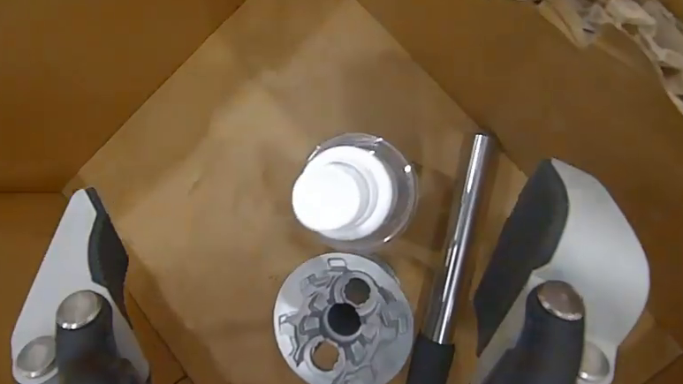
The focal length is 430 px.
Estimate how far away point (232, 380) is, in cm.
23.8
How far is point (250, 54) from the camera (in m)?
0.245
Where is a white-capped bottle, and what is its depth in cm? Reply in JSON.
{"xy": [354, 190], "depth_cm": 11.3}
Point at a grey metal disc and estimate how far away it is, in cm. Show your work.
Location: (343, 300)
Edge pixels: (274, 324), (412, 324)
Apparent size = 412 − 274 = 138 px
Physical size ≈ 5.6 cm
Depth = focal length × physical size ÷ apparent size = 430 × 5.6 ÷ 138 = 17.4 cm
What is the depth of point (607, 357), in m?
0.075
